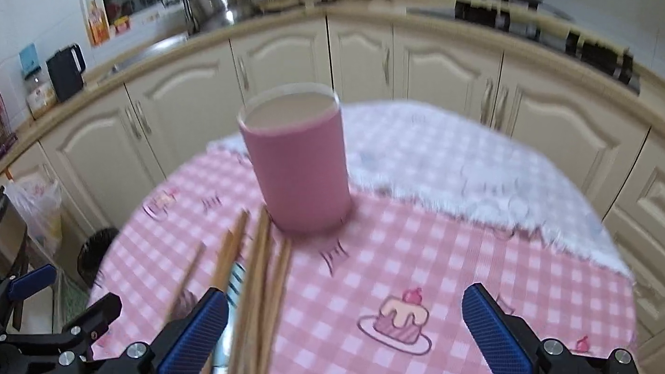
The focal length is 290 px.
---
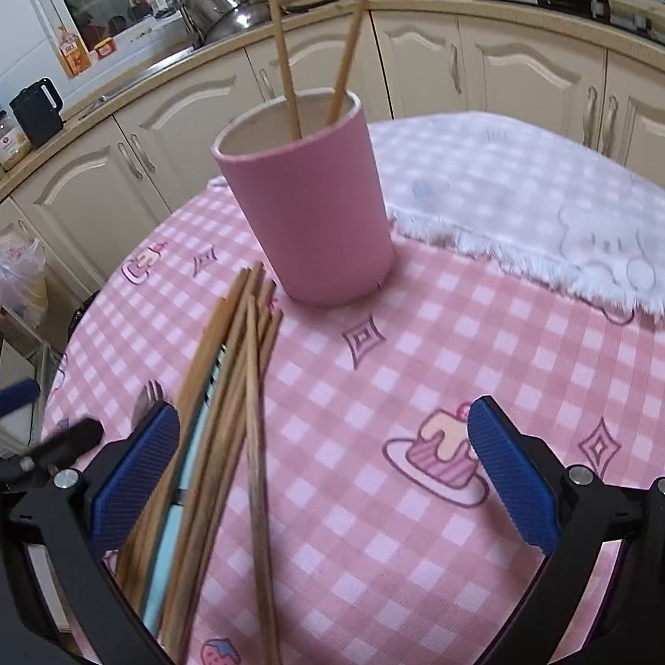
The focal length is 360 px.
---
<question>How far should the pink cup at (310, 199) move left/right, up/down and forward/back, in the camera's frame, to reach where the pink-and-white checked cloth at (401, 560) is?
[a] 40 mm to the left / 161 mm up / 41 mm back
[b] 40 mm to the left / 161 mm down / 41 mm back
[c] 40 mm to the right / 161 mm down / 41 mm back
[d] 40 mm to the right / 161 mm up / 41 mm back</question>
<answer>[c]</answer>
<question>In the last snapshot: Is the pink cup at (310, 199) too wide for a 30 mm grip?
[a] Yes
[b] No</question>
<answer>[a]</answer>
